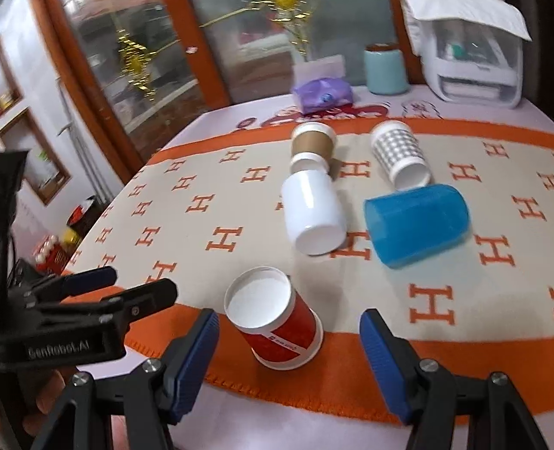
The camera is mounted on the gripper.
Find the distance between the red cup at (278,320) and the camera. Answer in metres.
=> The camera is 0.170 metres from the red cup at (278,320).
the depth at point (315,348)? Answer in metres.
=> I'd say 0.210 metres.
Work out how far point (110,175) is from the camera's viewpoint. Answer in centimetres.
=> Somewhere near 134.2 centimetres.
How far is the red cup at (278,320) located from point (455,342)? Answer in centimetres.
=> Around 16.0 centimetres, point to point.
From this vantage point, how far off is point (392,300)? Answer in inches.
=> Approximately 8.9 inches.
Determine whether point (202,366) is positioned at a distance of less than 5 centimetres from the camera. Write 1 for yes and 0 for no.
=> 0
